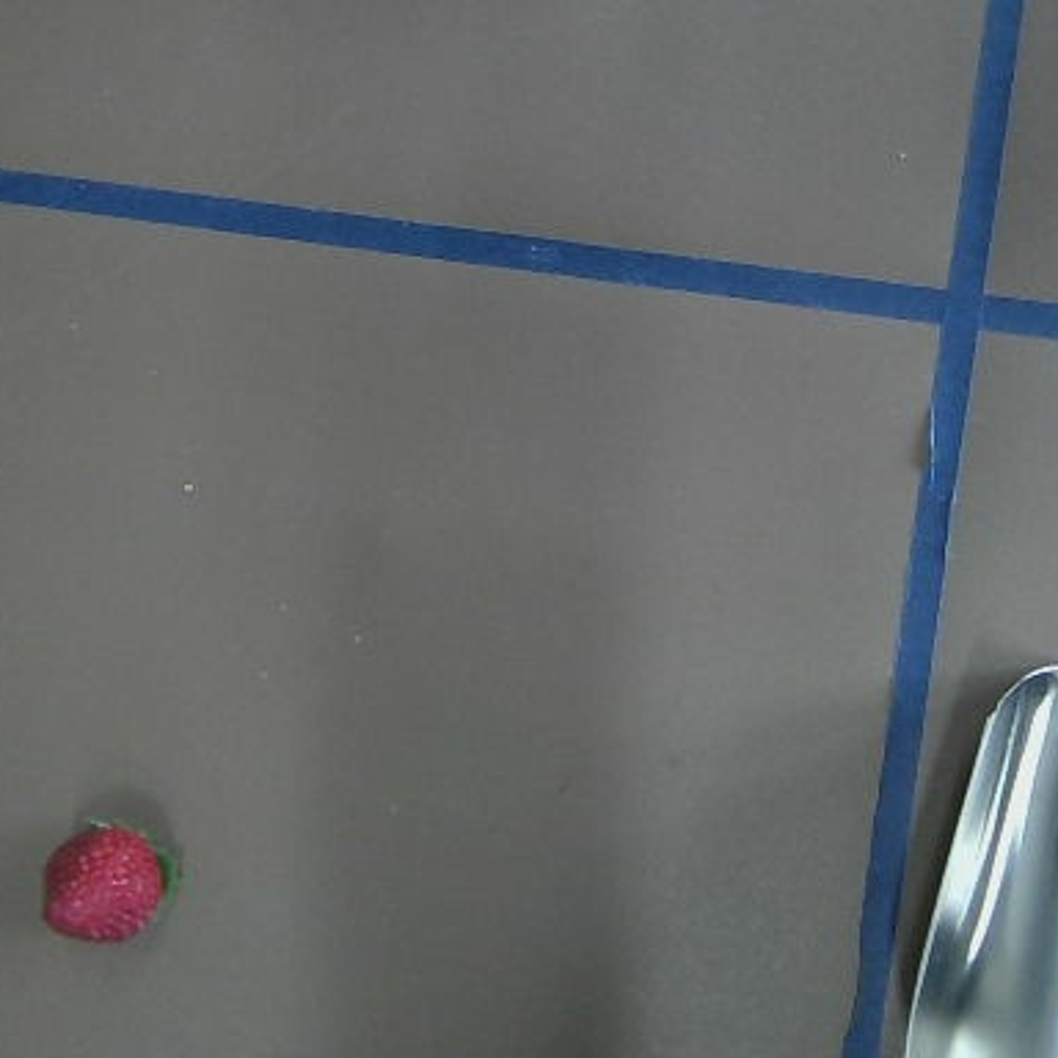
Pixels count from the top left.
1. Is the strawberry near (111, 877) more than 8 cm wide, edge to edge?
no
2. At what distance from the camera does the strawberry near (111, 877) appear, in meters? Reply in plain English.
The strawberry near (111, 877) appears at a camera distance of 0.348 m.
